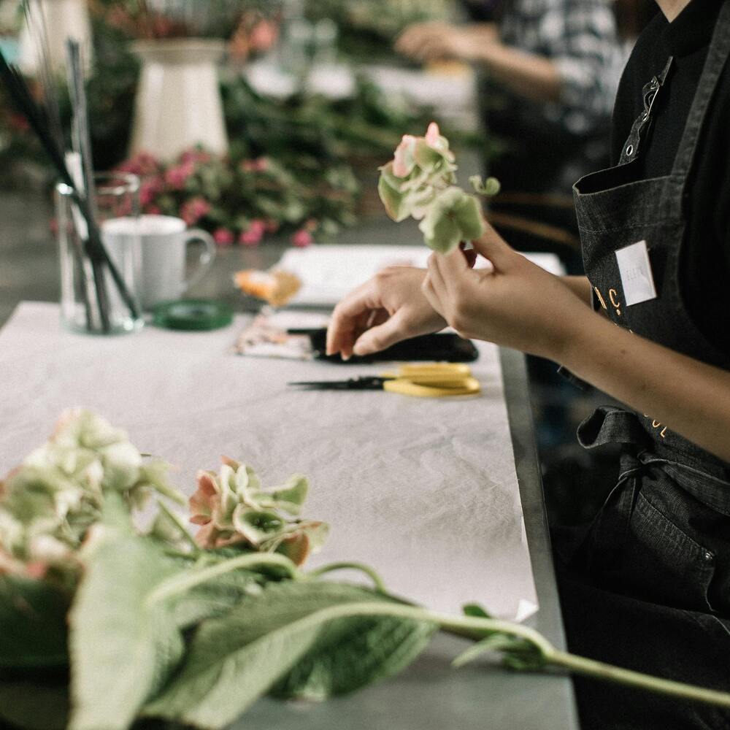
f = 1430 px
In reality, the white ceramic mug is 0.11 m wide.
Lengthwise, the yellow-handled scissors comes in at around 0.17 m.
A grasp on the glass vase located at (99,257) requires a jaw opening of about 0.08 m.
